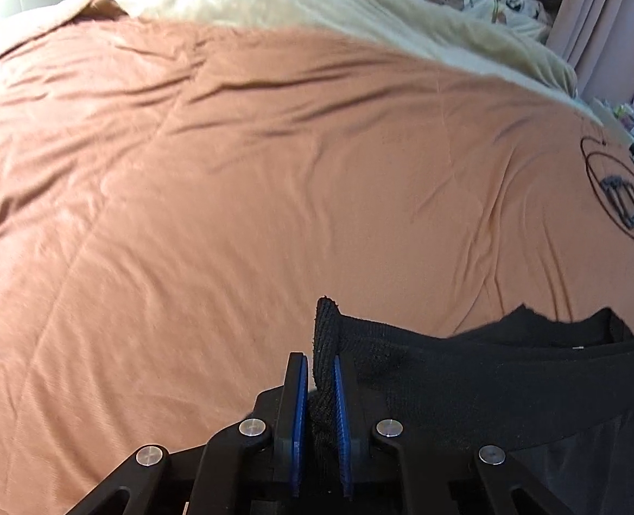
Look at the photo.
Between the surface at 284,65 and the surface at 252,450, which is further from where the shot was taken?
The surface at 284,65, by depth.
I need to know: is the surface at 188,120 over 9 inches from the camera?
yes
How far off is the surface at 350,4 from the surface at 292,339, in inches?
I'd say 29.3 inches.
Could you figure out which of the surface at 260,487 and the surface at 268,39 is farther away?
That would be the surface at 268,39.
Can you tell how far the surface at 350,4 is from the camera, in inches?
The surface at 350,4 sits about 23.7 inches away.
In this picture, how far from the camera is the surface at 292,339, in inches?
It's about 9.3 inches away.
